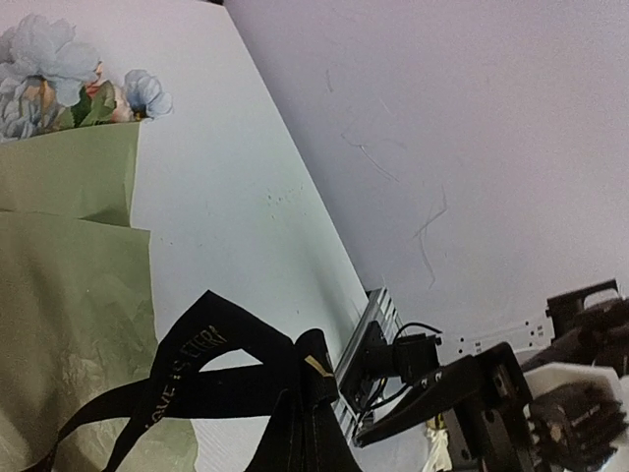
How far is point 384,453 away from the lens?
548 mm

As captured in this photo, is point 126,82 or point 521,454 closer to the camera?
point 521,454

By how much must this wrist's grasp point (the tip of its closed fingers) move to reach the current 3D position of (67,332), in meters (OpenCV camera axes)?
(-0.163, 0.018, 0.087)

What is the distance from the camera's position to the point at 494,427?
14.1 cm

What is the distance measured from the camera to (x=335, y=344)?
551mm

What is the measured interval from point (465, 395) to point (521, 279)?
57.5cm

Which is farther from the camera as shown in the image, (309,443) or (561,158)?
(561,158)

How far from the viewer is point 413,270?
0.682 metres

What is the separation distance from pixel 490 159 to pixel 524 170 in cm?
6.9

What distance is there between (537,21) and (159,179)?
2.112 ft

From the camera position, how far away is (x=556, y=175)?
0.493 metres

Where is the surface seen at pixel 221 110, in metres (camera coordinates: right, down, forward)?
(-0.130, -0.184, 0.484)

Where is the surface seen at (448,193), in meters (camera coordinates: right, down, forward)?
(0.272, -0.070, 0.597)

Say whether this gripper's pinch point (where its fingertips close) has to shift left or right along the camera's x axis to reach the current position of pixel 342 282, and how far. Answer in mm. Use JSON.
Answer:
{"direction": "right", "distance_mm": 69}

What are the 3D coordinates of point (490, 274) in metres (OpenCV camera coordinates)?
(0.383, 0.093, 0.619)

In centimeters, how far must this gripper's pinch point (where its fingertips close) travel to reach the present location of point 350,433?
48.6

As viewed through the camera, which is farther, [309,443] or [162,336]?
[162,336]

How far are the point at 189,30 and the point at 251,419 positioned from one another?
58.6 centimetres

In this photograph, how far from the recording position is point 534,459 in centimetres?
12.3

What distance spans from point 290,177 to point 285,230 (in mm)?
110

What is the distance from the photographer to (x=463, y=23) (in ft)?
1.520

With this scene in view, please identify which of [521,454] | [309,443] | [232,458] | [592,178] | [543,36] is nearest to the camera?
[309,443]

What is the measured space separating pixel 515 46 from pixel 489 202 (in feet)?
0.964

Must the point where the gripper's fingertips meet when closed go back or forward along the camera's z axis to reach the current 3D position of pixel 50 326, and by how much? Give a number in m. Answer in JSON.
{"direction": "forward", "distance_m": 0.077}

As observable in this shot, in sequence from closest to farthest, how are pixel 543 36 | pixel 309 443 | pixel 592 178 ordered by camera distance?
pixel 309 443, pixel 543 36, pixel 592 178

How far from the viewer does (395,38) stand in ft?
1.718

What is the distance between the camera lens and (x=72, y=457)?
158mm
